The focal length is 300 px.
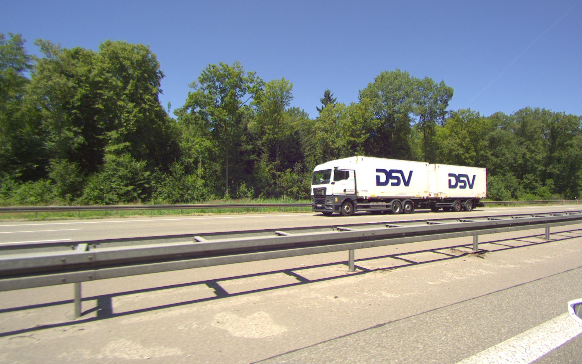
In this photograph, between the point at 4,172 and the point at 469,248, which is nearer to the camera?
the point at 469,248

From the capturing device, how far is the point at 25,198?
96.9ft

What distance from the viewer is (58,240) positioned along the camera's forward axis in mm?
8126

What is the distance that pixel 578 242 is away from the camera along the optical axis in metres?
8.36

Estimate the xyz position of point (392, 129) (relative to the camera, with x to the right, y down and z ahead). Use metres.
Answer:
(22.67, -12.06, 67.97)

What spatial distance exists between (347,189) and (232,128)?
29463 mm

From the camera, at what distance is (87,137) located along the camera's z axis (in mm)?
38695

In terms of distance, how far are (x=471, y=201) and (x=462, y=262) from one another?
2645 cm

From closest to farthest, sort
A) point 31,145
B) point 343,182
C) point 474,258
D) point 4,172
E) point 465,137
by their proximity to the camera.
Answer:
point 474,258, point 343,182, point 4,172, point 31,145, point 465,137

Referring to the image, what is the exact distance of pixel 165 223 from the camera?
1359 cm

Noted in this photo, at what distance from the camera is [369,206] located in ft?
70.3

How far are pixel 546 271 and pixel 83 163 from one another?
46787mm

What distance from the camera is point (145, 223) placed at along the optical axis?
13492 millimetres

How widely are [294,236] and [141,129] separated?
39.0 m

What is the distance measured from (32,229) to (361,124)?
5305cm

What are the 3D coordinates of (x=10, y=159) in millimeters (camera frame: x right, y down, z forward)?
(-30495, -2531, 32199)

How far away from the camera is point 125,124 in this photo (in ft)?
111

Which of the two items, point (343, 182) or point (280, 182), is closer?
point (343, 182)

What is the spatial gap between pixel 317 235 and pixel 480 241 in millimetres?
5978

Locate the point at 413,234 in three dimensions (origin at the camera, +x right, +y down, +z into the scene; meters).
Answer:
(2.27, 0.92, 5.66)

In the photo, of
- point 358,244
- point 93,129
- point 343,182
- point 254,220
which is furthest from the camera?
point 93,129

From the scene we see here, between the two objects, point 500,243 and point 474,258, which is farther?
point 500,243

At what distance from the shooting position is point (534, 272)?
535 cm
